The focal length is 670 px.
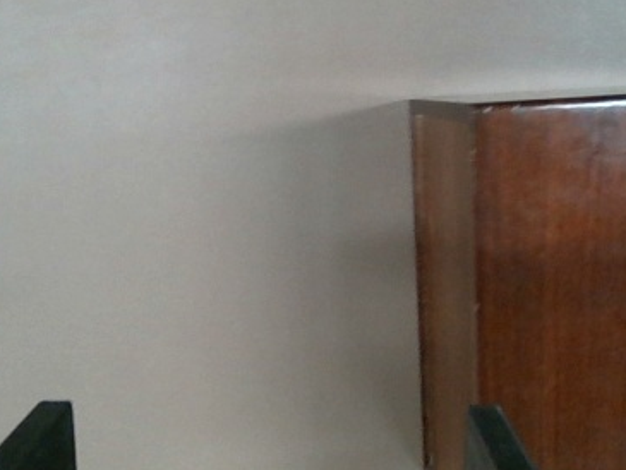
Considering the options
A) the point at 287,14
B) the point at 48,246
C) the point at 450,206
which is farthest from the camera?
the point at 48,246

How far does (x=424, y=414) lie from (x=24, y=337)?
0.367 meters

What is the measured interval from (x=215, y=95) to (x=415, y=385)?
31.7cm

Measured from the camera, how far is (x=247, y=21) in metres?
0.550

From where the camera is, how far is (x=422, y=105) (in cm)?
50.4

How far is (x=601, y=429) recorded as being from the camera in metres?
0.398

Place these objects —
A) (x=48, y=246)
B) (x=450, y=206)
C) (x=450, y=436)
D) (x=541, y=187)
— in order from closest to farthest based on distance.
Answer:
(x=541, y=187), (x=450, y=206), (x=450, y=436), (x=48, y=246)

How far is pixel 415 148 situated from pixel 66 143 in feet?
0.984

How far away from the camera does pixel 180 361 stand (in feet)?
2.001

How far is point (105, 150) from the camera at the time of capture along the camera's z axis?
0.571 metres

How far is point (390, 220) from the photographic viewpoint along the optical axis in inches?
23.07

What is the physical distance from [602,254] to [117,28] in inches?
16.37

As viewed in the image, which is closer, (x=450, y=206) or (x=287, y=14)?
(x=450, y=206)

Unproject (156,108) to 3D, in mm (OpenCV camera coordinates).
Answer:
(-134, -109, 564)

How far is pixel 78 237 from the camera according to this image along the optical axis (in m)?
0.586

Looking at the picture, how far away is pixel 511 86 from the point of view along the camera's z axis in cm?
56.3

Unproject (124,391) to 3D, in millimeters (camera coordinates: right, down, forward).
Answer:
(-172, 142, 615)

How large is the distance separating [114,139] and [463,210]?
0.322 m

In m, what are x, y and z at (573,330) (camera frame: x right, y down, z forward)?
(0.149, 0.054, 0.385)

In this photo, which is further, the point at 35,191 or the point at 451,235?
the point at 35,191

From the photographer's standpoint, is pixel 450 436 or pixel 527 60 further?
pixel 527 60

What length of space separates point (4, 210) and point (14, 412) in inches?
7.41

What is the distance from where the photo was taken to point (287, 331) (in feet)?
1.987
